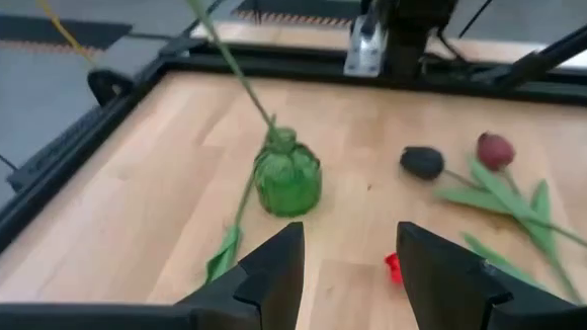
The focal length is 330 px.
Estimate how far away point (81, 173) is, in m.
0.38
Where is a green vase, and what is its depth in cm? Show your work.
Location: (288, 166)
Opposite edges: (287, 129), (287, 217)
Span in pixels = 217 - 129 = 88 px
Actual span: about 8.7 cm
Distance = focal length * actual span / span in pixels = 330 * 8.7 / 88 = 32.6 cm
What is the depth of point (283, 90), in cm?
48.4
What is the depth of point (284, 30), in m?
0.59
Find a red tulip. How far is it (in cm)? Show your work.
Location: (495, 151)
Opposite edges: (479, 136), (507, 164)
Span in pixels = sqrt((507 - 479)^2 + (164 - 136)^2) = 40 px
Actual span: about 4.3 cm
Distance = focal length * actual span / span in pixels = 330 * 4.3 / 40 = 35.5 cm
